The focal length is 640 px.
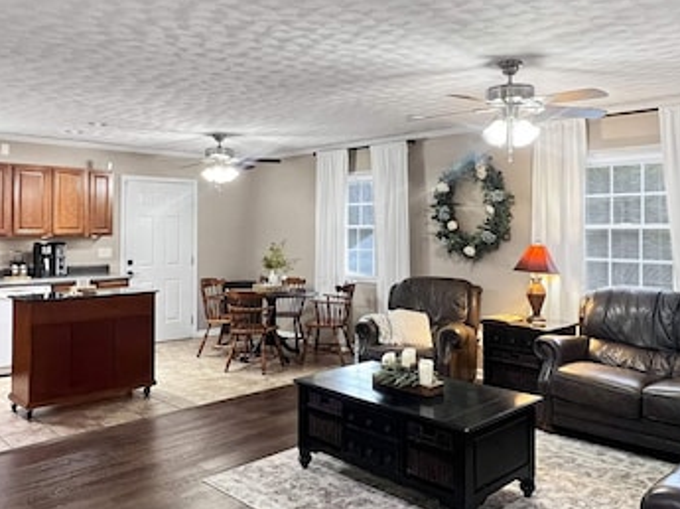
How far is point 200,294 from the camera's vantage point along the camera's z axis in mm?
9144

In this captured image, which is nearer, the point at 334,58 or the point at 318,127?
the point at 334,58

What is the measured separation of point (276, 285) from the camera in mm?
7648

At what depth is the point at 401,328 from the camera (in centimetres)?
601

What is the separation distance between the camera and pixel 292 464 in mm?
4269

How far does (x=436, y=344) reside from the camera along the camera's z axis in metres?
5.67

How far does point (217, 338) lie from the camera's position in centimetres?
892

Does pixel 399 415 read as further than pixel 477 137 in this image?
No

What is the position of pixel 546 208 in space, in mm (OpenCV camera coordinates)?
(1899, -433, 5806)

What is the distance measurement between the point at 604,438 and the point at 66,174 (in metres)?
6.30

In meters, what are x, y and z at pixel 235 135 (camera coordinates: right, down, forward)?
(-1.17, -1.35, 7.16)

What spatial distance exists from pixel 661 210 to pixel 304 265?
472 centimetres

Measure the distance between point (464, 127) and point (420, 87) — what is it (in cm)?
173

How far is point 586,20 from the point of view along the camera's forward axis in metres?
3.17

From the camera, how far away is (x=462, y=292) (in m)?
6.14

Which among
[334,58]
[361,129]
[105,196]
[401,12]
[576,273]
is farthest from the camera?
[105,196]

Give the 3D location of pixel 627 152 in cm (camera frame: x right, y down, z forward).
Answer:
(249, -88, 543)

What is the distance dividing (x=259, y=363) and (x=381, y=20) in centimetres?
489

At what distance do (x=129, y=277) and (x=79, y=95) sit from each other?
342 centimetres

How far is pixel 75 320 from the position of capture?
5472mm

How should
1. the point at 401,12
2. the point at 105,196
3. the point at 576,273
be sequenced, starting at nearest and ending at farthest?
the point at 401,12 → the point at 576,273 → the point at 105,196

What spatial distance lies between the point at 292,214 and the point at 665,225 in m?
4.93

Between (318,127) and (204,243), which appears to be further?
(204,243)
